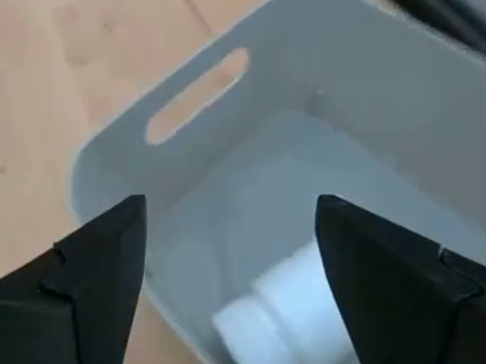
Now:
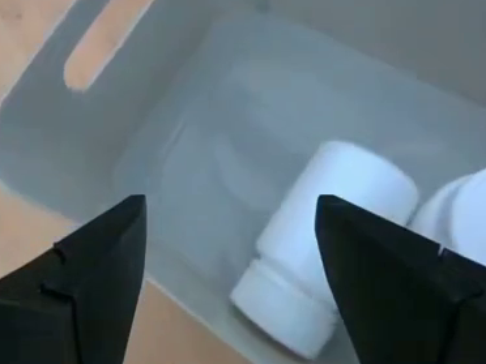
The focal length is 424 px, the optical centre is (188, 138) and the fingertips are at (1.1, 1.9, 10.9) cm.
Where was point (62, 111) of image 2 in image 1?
[135, 157]
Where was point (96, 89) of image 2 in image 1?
[166, 146]
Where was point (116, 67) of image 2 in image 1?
[188, 132]
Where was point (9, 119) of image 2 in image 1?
[95, 152]
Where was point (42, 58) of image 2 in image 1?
[137, 108]
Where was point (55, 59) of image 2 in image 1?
[146, 112]
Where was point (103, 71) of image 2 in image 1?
[177, 132]
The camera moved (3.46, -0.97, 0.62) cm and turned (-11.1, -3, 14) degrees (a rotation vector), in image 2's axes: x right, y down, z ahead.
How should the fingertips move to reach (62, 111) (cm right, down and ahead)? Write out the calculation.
In image 1: (135, 157)
Lens distortion: small
Corrected for the turn = (135, 157) rotated by (11.1, 3, -14) degrees = (153, 85)
Disparity in x = 153 − 62 = 91 px
Pixels from centre = 153 − 188 = -35 px
Depth = (focal length × move right − pixels from centre × move ahead) ÷ disparity = (424 × 3.46 − (-35) × 0.62) ÷ 91 = (1467.04 − (-21.7)) ÷ 91 = 1488.74 ÷ 91 = 16.4 cm
Right of the camera = (x − centre x) × depth ÷ focal length = (62 − 188) × 16.4 ÷ 424 = -4.9 cm
Down from the camera = (y − centre y) × depth ÷ focal length = (111 − 138) × 16.4 ÷ 424 = -1.0 cm
Offset = (right, down, depth) − fingertips = (-4.9, -1.0, 16.4) − (1.1, 1.9, 10.9) = (-6.0, -2.9, 5.5) cm
Between the fingers? no
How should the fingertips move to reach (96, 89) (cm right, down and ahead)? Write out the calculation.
In image 1: (166, 146)
Lens distortion: small
Corrected for the turn = (166, 146) rotated by (11.1, 3, -14) degrees = (180, 66)
Disparity in x = 180 − 96 = 84 px
Pixels from centre = 180 − 188 = -8 px
Depth = (focal length × move right − pixels from centre × move ahead) ÷ disparity = (424 × 3.46 − (-8) × 0.62) ÷ 84 = (1467.04 − (-4.96)) ÷ 84 = 1472 ÷ 84 = 17.5 cm
Right of the camera = (x − centre x) × depth ÷ focal length = (96 − 188) × 17.5 ÷ 424 = -3.8 cm
Down from the camera = (y − centre y) × depth ÷ focal length = (89 − 138) × 17.5 ÷ 424 = -2.0 cm
Offset = (right, down, depth) − fingertips = (-3.8, -2.0, 17.5) − (1.1, 1.9, 10.9) = (-4.9, -3.9, 6.6) cm
Between the fingers? no
